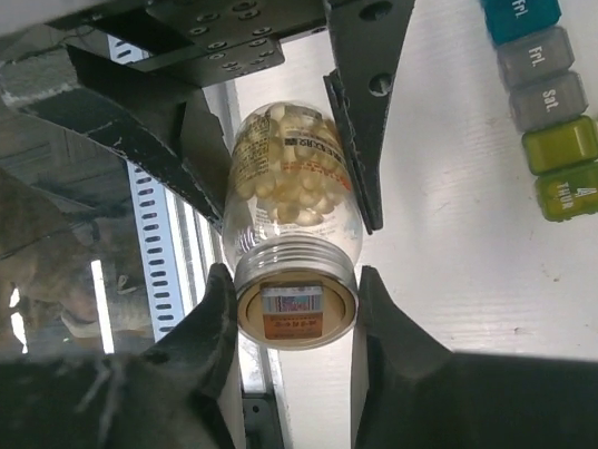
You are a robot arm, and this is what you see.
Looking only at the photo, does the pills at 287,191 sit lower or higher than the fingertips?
higher
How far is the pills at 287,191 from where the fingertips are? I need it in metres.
0.029 metres
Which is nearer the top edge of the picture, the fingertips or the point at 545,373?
the fingertips
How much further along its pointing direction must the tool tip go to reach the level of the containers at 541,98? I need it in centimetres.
14.6 centimetres
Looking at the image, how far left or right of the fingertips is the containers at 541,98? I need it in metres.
right: 0.144 metres
